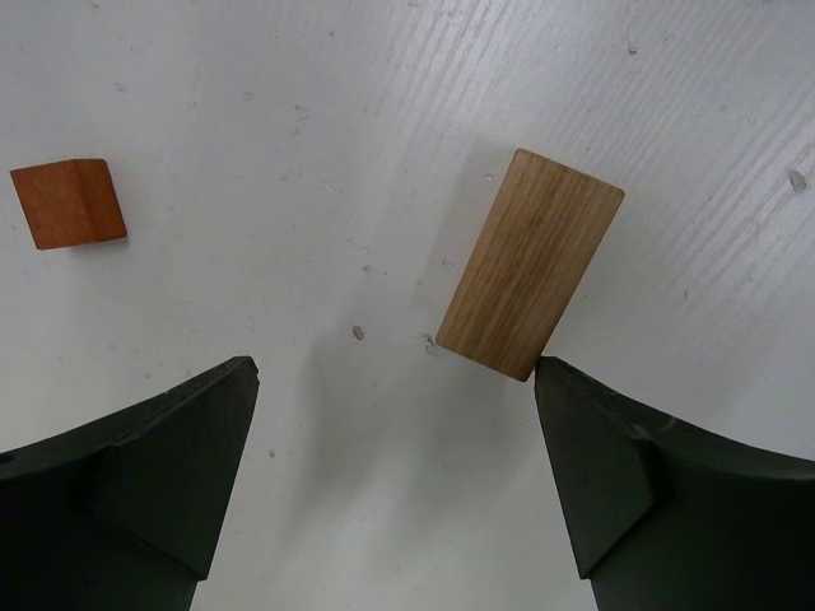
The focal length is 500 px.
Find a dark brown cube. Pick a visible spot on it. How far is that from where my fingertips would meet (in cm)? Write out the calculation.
Where the fingertips would meet: at (391, 367), depth ~ 14.9 cm
Dark brown cube: at (69, 200), depth ~ 17.7 cm
Ahead = object depth - fingertip depth = 17.7 - 14.9 = 2.8 cm
Right of the fingertips ~ -11.7 cm
Down from the fingertips ~ -5.7 cm
Distance = sqrt(ahead**2 + right**2 + down**2) = sqrt(2.8**2 + (-11.7)**2 + (-5.7)**2) = 13.3 cm
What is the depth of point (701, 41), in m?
0.134
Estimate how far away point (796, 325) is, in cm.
15.1
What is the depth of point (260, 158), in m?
0.171
